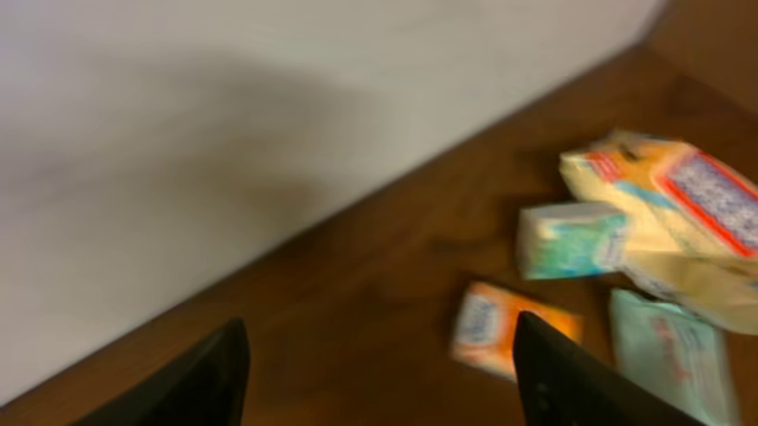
<question>Gust hitting the orange pack on its outward-facing side: would it move left or right in the photo?</question>
<answer>left</answer>
<question>If a vertical line through the gripper splits the frame and I delete the piece holding the orange pack, is it the right or left piece that gets deleted?</question>
<answer>right</answer>
